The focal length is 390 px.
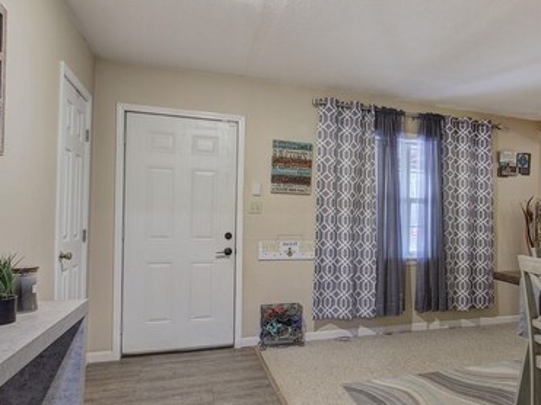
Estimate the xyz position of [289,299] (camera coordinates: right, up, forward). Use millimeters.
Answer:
(203, -923, 3658)

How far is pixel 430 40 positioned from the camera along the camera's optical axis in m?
2.63

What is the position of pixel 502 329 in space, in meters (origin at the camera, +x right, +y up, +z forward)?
(2.54, -1.40, 3.82)

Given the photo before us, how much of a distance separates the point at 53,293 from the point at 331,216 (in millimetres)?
2231

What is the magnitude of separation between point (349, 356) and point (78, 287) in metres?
2.17

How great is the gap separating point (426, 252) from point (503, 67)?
1851 mm

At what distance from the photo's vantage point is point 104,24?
2.89 metres

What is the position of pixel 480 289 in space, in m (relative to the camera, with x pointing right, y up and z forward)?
(2.33, -0.96, 3.94)

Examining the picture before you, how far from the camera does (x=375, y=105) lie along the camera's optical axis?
3.84 meters

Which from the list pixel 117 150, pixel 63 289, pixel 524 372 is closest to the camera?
pixel 524 372

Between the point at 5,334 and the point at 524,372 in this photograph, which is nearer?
the point at 5,334

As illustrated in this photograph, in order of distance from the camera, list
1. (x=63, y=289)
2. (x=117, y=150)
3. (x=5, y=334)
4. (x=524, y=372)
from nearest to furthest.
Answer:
(x=5, y=334), (x=524, y=372), (x=63, y=289), (x=117, y=150)

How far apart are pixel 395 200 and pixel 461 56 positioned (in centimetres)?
146

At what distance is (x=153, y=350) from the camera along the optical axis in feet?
11.4

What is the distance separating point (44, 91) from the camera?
2343 millimetres

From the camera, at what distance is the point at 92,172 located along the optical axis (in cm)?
342

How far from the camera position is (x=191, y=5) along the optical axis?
2536 millimetres

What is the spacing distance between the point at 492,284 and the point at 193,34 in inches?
151

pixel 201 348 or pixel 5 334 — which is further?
pixel 201 348

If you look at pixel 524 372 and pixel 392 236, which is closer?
pixel 524 372

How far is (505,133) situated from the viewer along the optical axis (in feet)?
13.8

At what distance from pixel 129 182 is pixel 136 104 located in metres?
0.66

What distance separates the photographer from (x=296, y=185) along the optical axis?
3.70 meters
